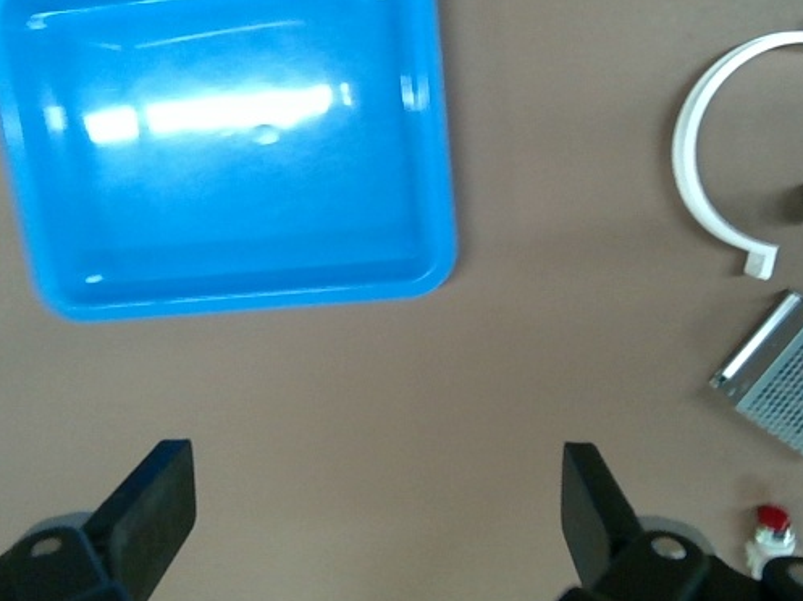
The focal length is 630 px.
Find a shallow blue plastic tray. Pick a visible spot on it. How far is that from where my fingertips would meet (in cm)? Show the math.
Where the fingertips would meet: pixel (377, 476), depth ≈ 16.4 cm
Shallow blue plastic tray: pixel (220, 115), depth ≈ 48.3 cm
Forward = object depth - fingertip depth = 48.3 - 16.4 = 31.9 cm
Right of the fingertips ≈ -14.2 cm
Down from the fingertips ≈ -15.8 cm
Total distance = sqrt(forward^2 + right^2 + down^2) = sqrt(31.9^2 + (-14.2)^2 + (-15.8)^2) = 38.3 cm
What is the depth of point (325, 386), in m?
0.526
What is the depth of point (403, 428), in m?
0.531
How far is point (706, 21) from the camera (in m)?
0.455
